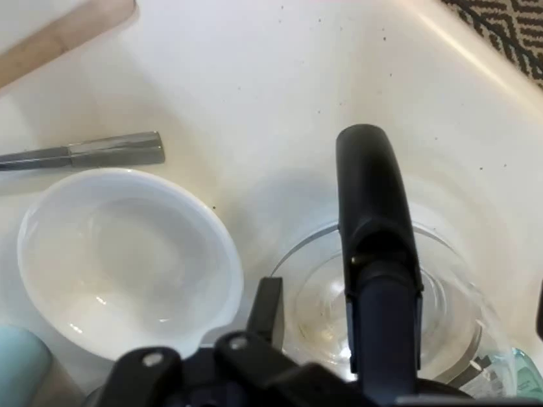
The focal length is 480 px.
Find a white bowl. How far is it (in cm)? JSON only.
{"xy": [128, 256], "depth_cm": 32.4}
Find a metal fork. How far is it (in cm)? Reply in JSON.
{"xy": [133, 150], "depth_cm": 29.3}
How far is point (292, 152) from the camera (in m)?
0.29
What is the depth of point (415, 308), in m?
0.17
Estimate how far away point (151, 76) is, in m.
0.28
